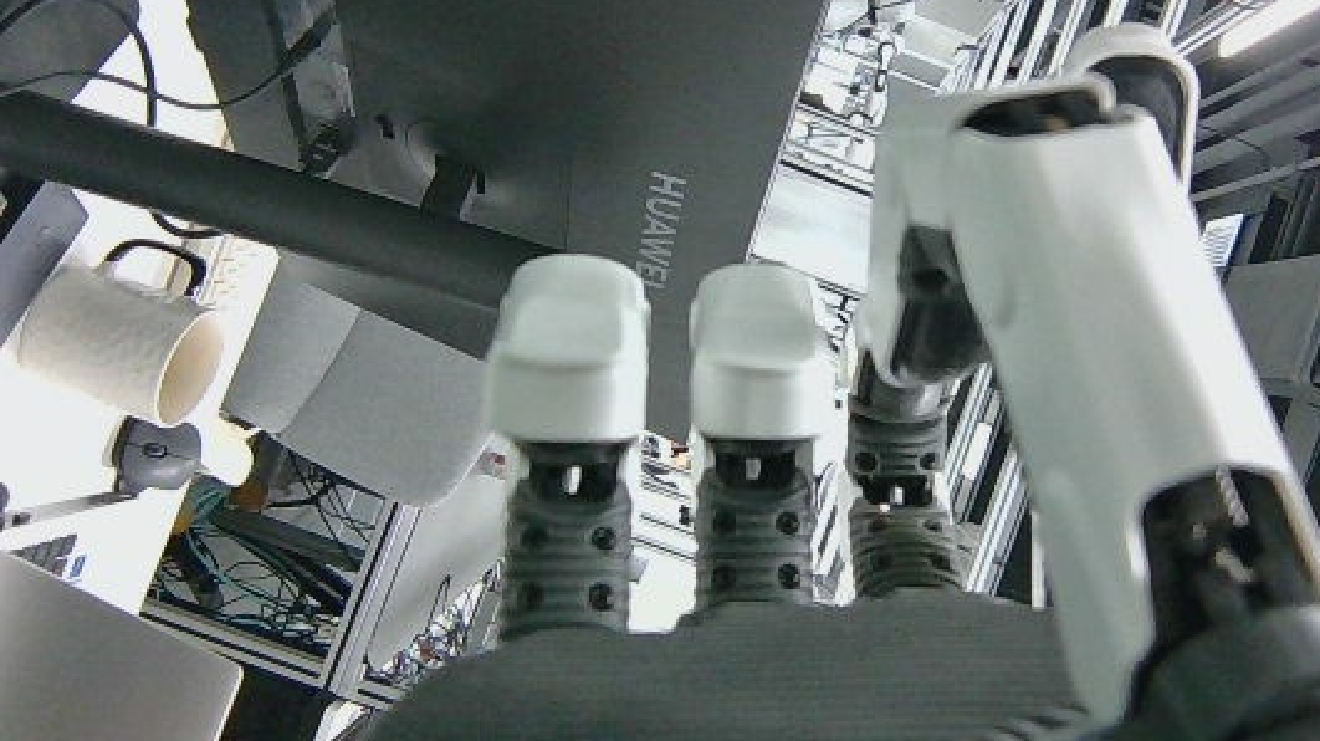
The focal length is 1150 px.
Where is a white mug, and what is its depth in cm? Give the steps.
Pixel: (135, 346)
Opposite edges: (48, 284), (219, 359)
Size in pixels = √((219 - 48)² + (359 - 284)²) = 187 px
Real size ≈ 11.7 cm
Distance = focal length × real size / size in pixels = 1150 × 11.7 / 187 = 72.0 cm
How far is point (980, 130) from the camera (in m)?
0.12
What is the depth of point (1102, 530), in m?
0.09
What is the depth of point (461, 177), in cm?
60.6
